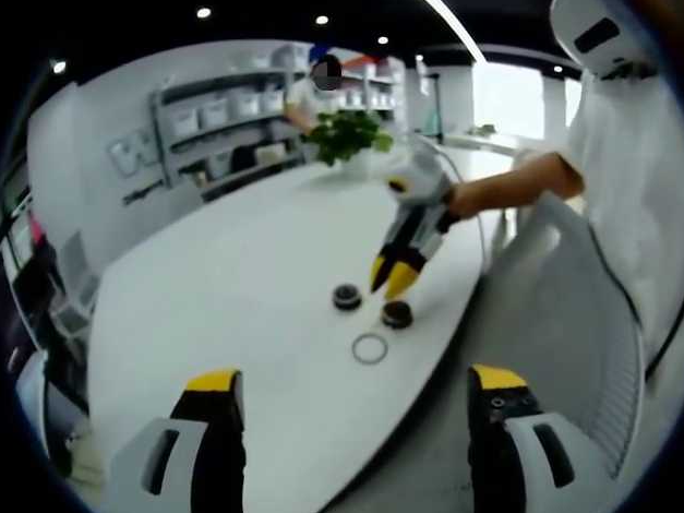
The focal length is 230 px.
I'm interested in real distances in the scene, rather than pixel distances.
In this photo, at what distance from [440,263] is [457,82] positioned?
212.72 inches

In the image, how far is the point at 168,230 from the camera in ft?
2.681

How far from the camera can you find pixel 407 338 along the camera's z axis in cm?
27.4

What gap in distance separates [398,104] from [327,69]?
3.067 m

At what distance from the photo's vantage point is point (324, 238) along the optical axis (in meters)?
0.528

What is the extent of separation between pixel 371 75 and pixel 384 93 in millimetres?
564

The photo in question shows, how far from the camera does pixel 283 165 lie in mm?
2796

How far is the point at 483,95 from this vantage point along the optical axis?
3271 mm

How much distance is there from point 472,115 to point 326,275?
527.3 centimetres

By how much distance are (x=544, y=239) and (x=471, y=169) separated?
0.949 m

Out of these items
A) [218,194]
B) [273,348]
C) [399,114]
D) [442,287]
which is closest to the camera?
[273,348]

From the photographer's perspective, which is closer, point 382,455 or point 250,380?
point 382,455

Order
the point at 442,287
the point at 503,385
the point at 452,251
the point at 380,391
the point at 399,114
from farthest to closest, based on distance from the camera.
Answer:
the point at 399,114, the point at 452,251, the point at 442,287, the point at 380,391, the point at 503,385

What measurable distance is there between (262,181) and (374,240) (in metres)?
0.953

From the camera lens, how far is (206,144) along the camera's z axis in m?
2.101

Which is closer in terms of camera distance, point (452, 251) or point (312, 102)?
point (452, 251)

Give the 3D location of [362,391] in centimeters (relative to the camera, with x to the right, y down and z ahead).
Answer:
(2.2, 14.7, 22.3)

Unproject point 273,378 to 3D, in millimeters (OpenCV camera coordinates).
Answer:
(-85, 148, 247)

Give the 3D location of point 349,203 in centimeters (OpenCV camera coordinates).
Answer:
(2.3, -16.1, 69.6)

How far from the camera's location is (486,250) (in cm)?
40.7

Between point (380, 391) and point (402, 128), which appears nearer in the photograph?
point (380, 391)

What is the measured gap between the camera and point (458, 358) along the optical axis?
0.805ft

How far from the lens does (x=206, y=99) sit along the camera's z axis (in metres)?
1.842
